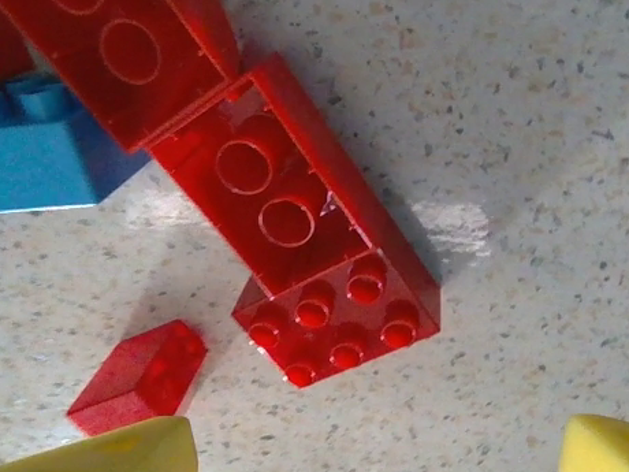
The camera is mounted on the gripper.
Question: How far off is the long red brick at <272, 190> from the fingertips in each gripper direction (centimetres)?
Answer: 2.4 centimeters to the left / 2.8 centimeters up / 5.0 centimeters forward.

Question: how far in front of the tool tip is the blue brick at <11, 162>, along the approach
I need it in centimetres.
Answer: 4.0 centimeters.

Question: Is the target, the blue brick at <11, 162>, left or right of where the fingers are?
Answer: Left.

Question: Please report the up or down distance, in the wrist camera image, between the gripper's pointing line and the blue brick at <11, 162>. I need it in centimetres.
Answer: 3.8 centimeters up.

